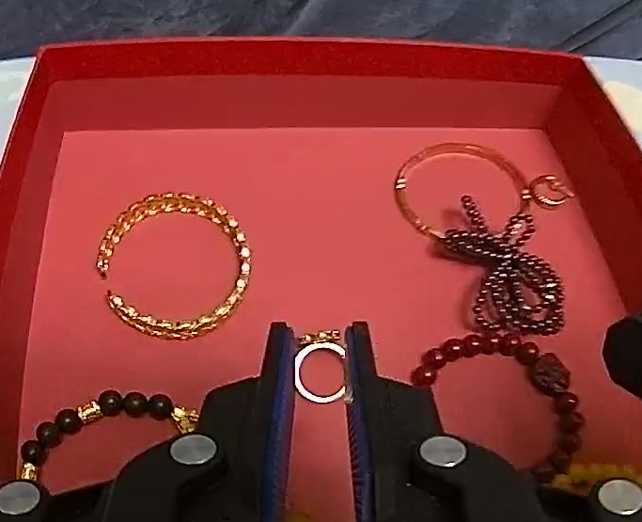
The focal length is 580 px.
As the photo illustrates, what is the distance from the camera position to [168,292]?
203mm

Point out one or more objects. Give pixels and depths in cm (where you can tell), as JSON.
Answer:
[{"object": "gold open cuff", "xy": [178, 269], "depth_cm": 20.9}, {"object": "red-bead bracelet", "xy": [507, 358]}, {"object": "gold ring", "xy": [323, 374]}, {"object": "dark-bead bracelet", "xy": [93, 415]}, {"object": "purple bead strand", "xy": [507, 274]}, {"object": "thin rose-gold bangle", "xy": [450, 180]}]

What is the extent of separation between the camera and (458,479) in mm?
75

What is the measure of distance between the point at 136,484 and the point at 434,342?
148 mm

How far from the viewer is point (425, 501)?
0.077 meters

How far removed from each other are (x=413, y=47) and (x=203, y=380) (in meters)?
0.154

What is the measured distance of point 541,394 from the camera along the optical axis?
0.652ft

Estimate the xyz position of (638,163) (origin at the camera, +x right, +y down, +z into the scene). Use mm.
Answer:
(130, -37, 208)

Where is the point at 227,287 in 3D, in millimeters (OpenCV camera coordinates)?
(-34, 10, 208)

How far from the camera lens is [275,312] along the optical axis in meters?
0.205

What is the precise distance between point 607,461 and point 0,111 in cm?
30.1

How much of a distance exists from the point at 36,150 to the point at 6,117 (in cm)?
6.4

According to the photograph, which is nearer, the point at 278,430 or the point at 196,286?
the point at 278,430

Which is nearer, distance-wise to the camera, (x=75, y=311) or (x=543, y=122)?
(x=75, y=311)

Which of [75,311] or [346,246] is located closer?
[75,311]

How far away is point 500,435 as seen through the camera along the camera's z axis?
0.188 m

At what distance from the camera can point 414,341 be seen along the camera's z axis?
20.5 centimetres

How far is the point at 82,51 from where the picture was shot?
0.202 m
